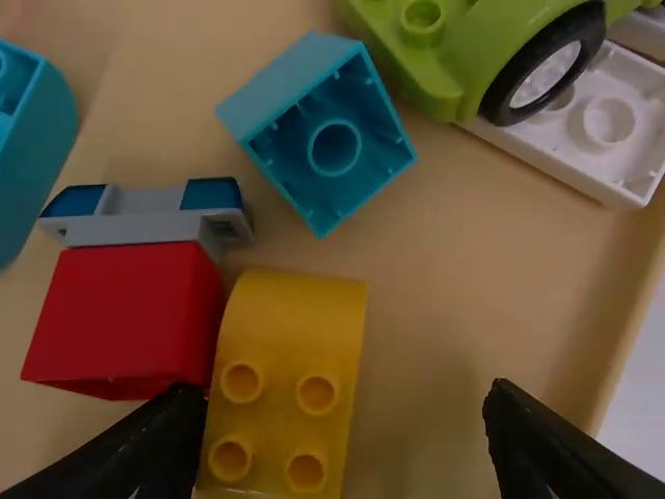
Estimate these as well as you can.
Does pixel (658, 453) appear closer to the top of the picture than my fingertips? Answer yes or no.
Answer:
No.
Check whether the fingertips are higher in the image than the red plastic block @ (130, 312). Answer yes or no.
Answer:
No.
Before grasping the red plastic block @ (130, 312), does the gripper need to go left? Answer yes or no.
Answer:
Yes.
